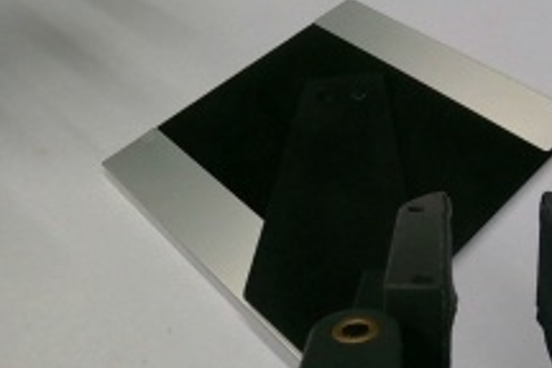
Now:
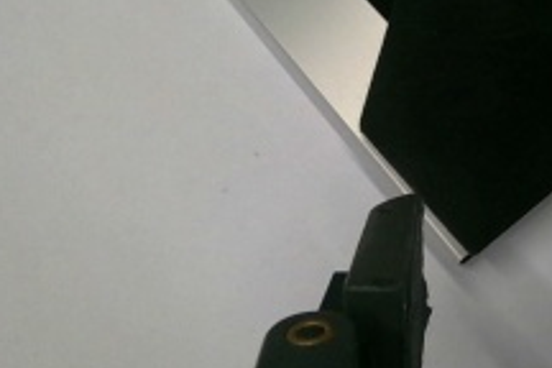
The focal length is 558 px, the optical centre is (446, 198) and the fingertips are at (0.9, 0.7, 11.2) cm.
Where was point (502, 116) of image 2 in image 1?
[348, 272]
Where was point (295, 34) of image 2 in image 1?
[197, 238]
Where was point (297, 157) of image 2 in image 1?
[200, 327]
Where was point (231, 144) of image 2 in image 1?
[148, 326]
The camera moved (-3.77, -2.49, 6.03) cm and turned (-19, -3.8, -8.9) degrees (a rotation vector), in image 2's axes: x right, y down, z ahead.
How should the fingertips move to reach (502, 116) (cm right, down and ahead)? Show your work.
Same point in image 1: (348, 272)
Lens distortion: small
Without the rotation = (348, 272) rotated by (19, 3.8, 8.9) degrees = (389, 72)
Shift in x = 389 - 502 = -113 px
Pixels from centre = 389 - 446 = -57 px
Depth = (focal length * move right - pixels from centre * move ahead) / shift = (558 * (-3.77) - (-57) * 6.03) / (-113) = (-2103.66 - (-343.71)) / (-113) = -1759.95 / (-113) = 15.6 cm
Right of the camera = (x - centre x) * depth / focal length = (502 - 446) * 15.6 / 558 = 1.6 cm
Down from the camera = (y - centre y) * depth / focal length = (116 - 198) * 15.6 / 558 = -2.3 cm
Offset = (right, down, depth) - fingertips = (1.6, -2.3, 15.6) - (0.9, 0.7, 11.2) = (0.7, -3.0, 4.4) cm
Between the fingers? no
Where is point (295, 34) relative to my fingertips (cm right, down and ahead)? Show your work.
Same point in image 1: (197, 238)
Lens distortion: small
Without the rotation = (197, 238) rotated by (19, 3.8, 8.9) degrees = (242, 14)
Shift in x = 242 - 295 = -53 px
Pixels from centre = 242 - 446 = -204 px
Depth = (focal length * move right - pixels from centre * move ahead) / shift = (558 * (-3.77) - (-204) * 6.03) / (-53) = (-2103.66 - (-1230.12)) / (-53) = -873.54 / (-53) = 16.5 cm
Right of the camera = (x - centre x) * depth / focal length = (295 - 446) * 16.5 / 558 = -4.5 cm
Down from the camera = (y - centre y) * depth / focal length = (34 - 198) * 16.5 / 558 = -4.8 cm
Offset = (right, down, depth) - fingertips = (-4.5, -4.8, 16.5) - (0.9, 0.7, 11.2) = (-5.4, -5.5, 5.3) cm
Between the fingers? no
